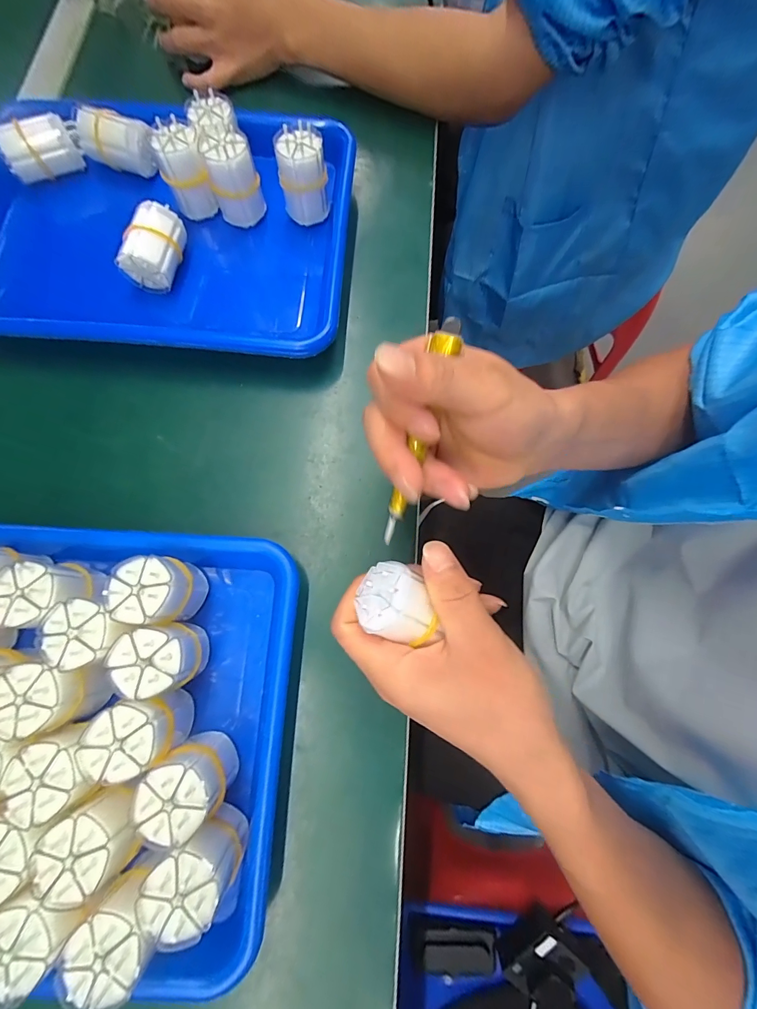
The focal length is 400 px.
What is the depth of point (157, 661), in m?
0.229
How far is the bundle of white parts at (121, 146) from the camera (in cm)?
35.6
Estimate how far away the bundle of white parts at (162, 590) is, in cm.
25.7
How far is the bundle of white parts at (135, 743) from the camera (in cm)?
23.8
